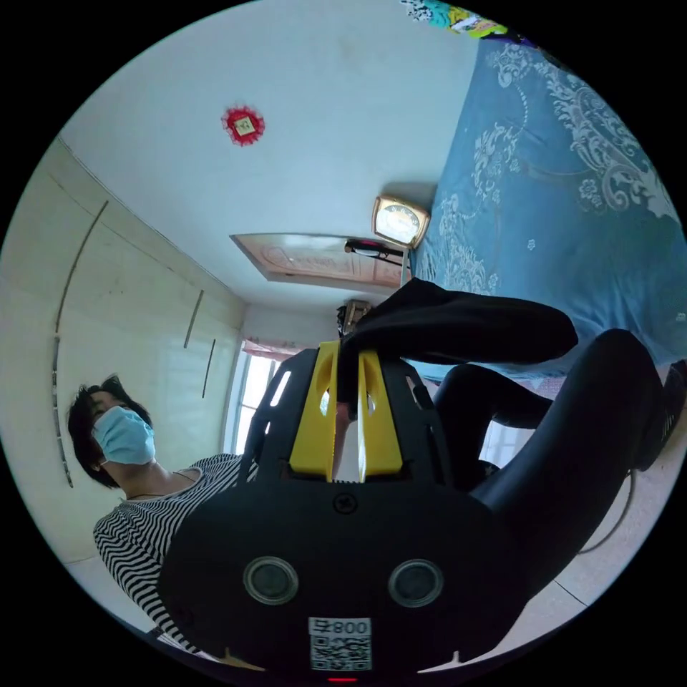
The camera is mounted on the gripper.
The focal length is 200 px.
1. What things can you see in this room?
I can see a masked person, a black and yellow gripper, a piece of black clothing, a blue cloth-covered surface, a clock, a window and a red wall decoration.
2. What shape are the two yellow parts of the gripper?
They are long, narrow wedges that taper toward their tips.
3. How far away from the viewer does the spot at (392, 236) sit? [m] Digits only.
1.6
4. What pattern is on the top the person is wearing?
The top has black and white stripes.
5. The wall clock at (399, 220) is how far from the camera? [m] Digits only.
1.4
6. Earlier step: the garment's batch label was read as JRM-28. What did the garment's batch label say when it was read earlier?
The batch label was read as JRM-28.
